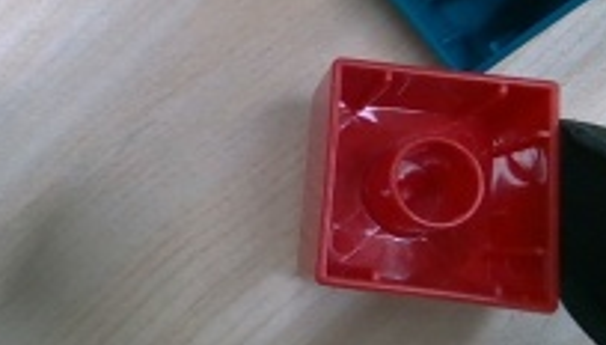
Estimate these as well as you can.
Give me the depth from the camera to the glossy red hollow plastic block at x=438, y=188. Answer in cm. 10.5
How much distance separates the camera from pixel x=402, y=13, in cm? 11.2
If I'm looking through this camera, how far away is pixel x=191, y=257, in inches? 4.3
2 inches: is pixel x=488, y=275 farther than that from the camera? Yes.
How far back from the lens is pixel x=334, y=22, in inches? 4.7
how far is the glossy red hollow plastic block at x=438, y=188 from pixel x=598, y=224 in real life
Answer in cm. 2.3
